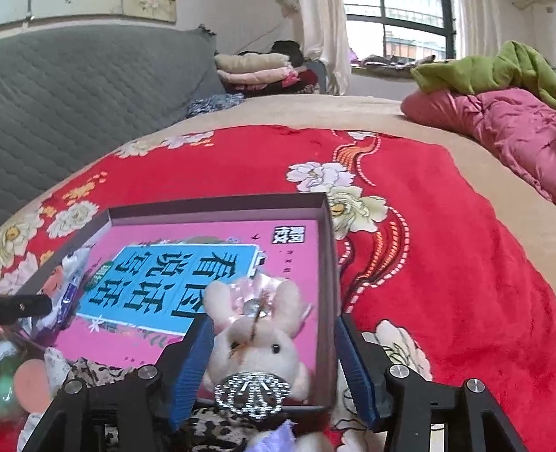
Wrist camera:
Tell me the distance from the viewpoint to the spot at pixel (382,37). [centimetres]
263
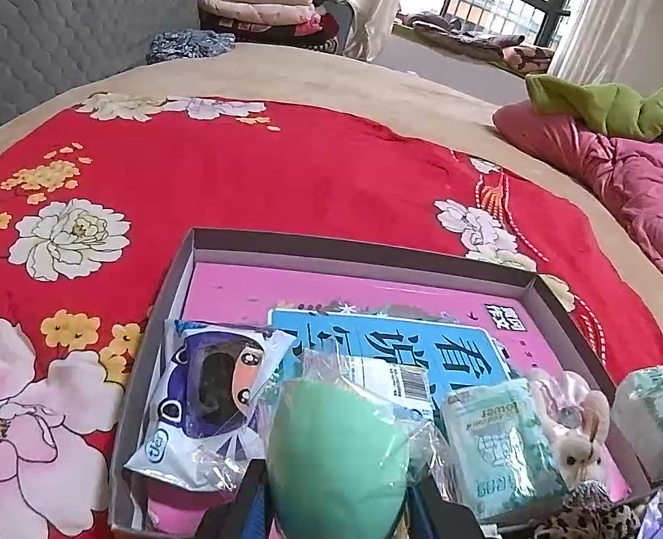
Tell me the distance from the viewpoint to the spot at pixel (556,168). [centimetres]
96
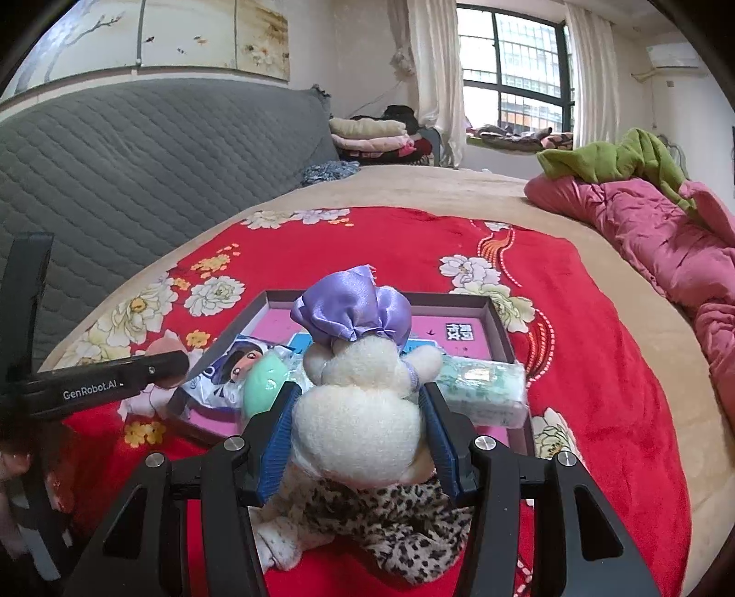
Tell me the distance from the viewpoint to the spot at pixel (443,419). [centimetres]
9
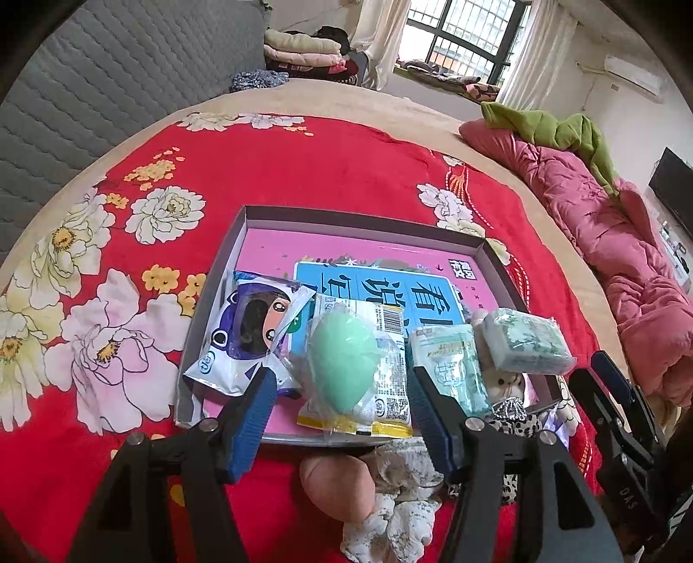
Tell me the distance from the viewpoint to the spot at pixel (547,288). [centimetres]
33
